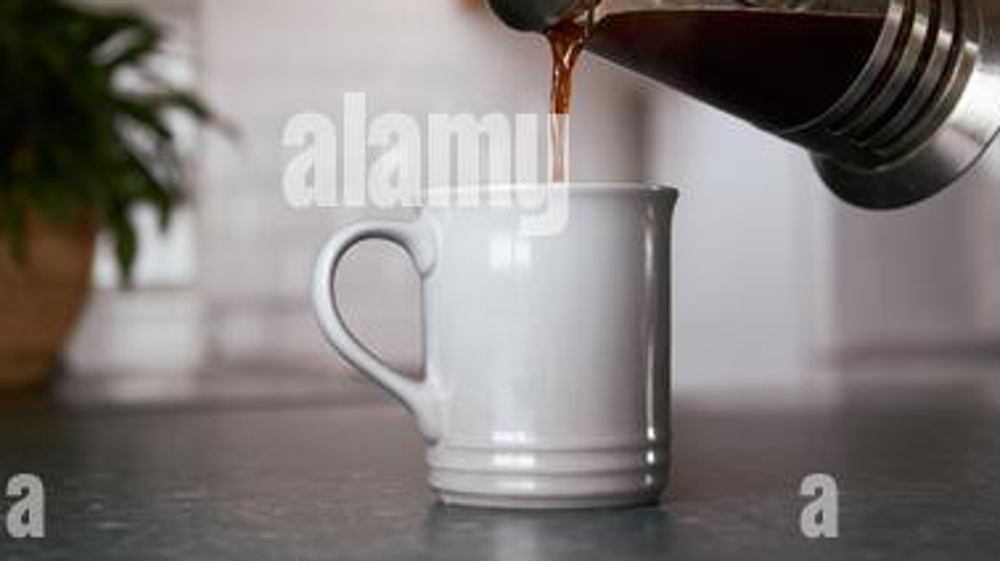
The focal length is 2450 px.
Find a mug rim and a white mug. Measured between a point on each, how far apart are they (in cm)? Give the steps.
Mug rim: pixel (551, 186), depth ≈ 80.0 cm
White mug: pixel (533, 342), depth ≈ 80.6 cm
Offset in the image plane ≈ 5.2 cm
Depth offset = 80.6 - 80.0 = 0.6 cm
Straight-line distance = sqrt(offset in the image plane^2 + depth offset^2) = sqrt(5.2^2 + 0.6^2) = 5.2 cm
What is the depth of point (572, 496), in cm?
79.6
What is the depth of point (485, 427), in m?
0.806
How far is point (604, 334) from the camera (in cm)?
80.9
